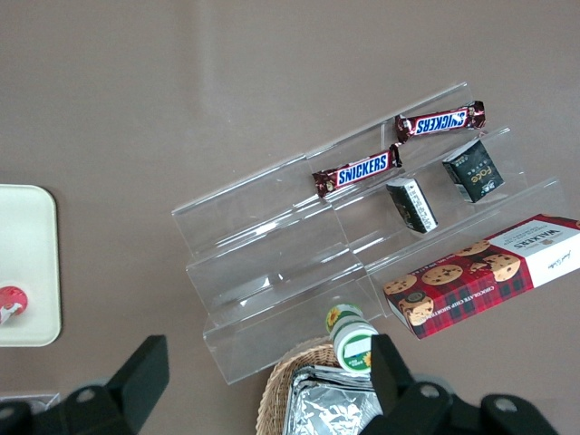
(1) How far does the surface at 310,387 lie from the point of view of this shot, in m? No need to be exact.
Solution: 0.55 meters or so.
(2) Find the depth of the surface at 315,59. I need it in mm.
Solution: The depth is 559 millimeters.
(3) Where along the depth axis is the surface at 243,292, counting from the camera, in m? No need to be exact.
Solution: Roughly 0.59 meters.
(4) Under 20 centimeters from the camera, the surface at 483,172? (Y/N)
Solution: N
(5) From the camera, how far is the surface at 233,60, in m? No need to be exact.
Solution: Around 0.55 meters.
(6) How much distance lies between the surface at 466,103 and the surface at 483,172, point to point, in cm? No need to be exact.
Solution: Roughly 15 centimeters.
